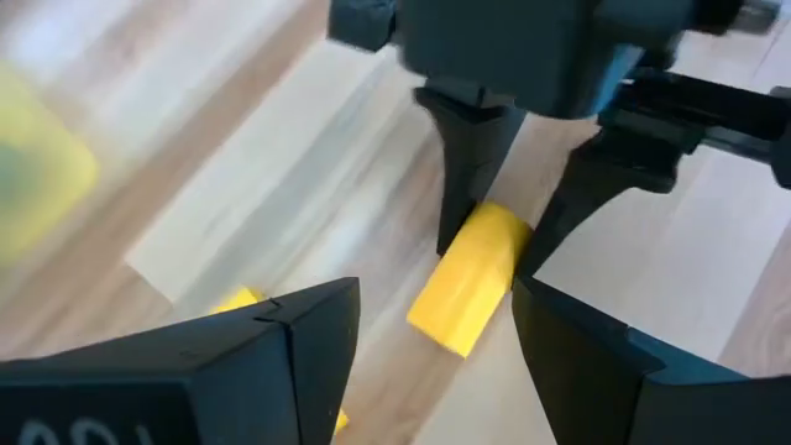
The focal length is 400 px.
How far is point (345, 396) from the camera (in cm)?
18.4
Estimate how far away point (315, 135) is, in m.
0.227
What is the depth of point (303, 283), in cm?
20.2
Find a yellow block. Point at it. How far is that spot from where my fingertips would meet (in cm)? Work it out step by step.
Where the fingertips would meet: at (436, 296), depth: about 11.0 cm
Yellow block: at (467, 286), depth: about 16.7 cm
Ahead = object depth - fingertip depth = 16.7 - 11.0 = 5.7 cm
Right of the fingertips: about 1.8 cm
Down from the fingertips: about 0.6 cm
Straight-line distance = sqrt(ahead^2 + right^2 + down^2) = sqrt(5.7^2 + 1.8^2 + 0.6^2) = 6.0 cm
